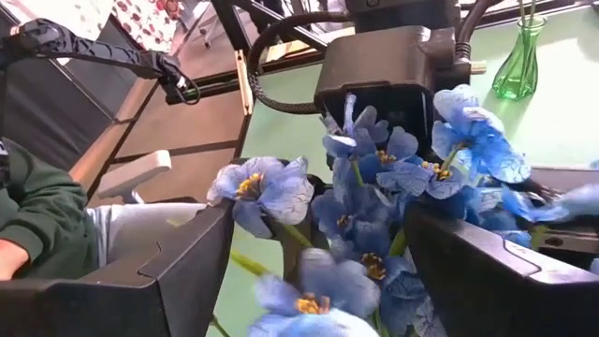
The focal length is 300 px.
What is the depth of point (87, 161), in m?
2.341
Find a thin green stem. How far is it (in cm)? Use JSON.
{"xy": [354, 162], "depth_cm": 11.7}
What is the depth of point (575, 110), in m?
0.470
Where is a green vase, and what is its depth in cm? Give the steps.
Position in the image: (517, 78)
Opposite edges: (512, 99), (523, 22)
Size in the image = √((523 - 512)² + (99 - 22)²) = 78 px
True size ≈ 12.4 cm
Depth = focal length × true size / size in the image = 300 × 12.4 / 78 = 47.7 cm
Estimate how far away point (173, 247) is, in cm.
6.9
